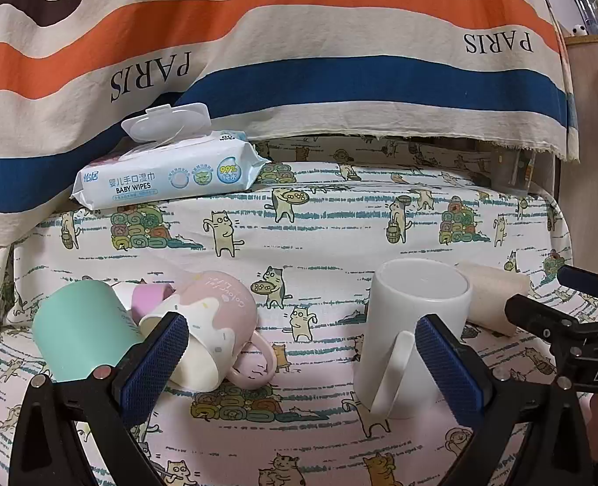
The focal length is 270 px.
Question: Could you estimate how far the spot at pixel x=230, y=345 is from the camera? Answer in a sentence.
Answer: The range from the camera to the spot at pixel x=230, y=345 is 19.7 centimetres.

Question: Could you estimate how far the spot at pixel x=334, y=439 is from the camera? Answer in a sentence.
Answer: The range from the camera to the spot at pixel x=334, y=439 is 16.0 centimetres.

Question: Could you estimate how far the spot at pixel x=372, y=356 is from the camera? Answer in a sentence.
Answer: The range from the camera to the spot at pixel x=372, y=356 is 17.8 centimetres.

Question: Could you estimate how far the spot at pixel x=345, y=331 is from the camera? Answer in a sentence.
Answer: The range from the camera to the spot at pixel x=345, y=331 is 29.3 centimetres.

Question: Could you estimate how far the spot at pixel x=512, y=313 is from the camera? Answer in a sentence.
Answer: The range from the camera to the spot at pixel x=512, y=313 is 12.4 centimetres.

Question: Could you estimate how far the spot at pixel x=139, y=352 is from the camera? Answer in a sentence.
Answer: The range from the camera to the spot at pixel x=139, y=352 is 7.3 centimetres.

